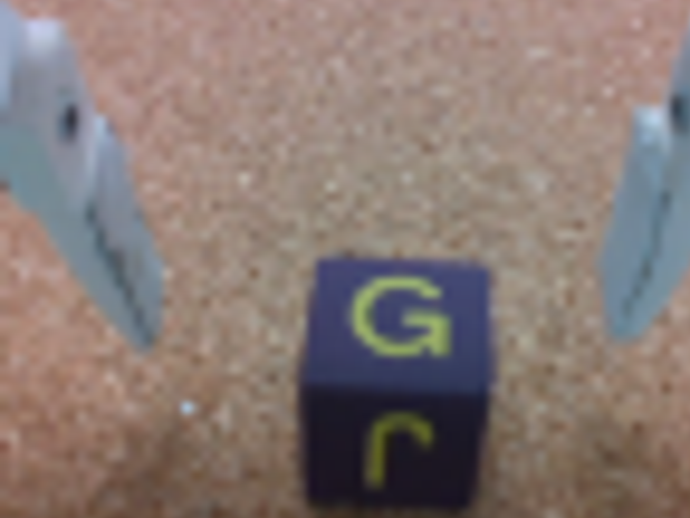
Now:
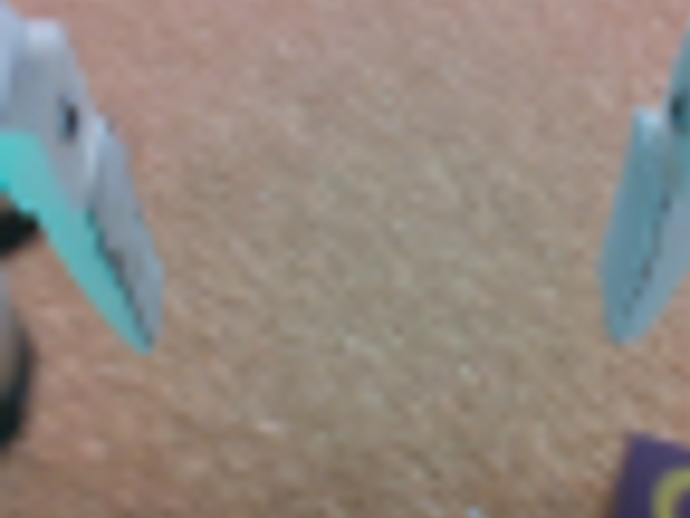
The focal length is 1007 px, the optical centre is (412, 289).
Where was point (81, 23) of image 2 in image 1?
out of view
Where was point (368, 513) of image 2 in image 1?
[54, 430]
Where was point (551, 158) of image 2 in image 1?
[224, 53]
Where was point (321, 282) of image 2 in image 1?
out of view
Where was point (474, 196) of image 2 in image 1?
[144, 101]
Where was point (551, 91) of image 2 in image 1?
out of view
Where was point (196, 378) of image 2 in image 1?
out of view
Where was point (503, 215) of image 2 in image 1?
[178, 114]
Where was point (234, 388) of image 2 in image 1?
out of view
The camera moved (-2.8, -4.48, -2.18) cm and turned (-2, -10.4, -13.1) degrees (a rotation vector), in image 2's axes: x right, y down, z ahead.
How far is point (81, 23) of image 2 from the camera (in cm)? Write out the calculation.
Same point in image 1: out of view, so can't triangulate
Depth ≈ 36.2 cm
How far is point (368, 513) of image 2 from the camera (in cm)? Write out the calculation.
Same point in image 1: (54, 430)
Lens distortion: small
With the camera's turn undone = (54, 430) rotated by (2, 10.4, 13.1) degrees = (232, 328)
Shift in y = 328 − 513 = -185 px
Pixels from centre = 328 − 289 = 39 px
Depth = (focal length × move down − pixels from centre × move ahead) ÷ shift = (1007 × (-4.48) − 39 × (-2.18)) ÷ (-185) = (-4511.36 − (-85.02)) ÷ (-185) = -4426.34 ÷ (-185) = 23.9 cm
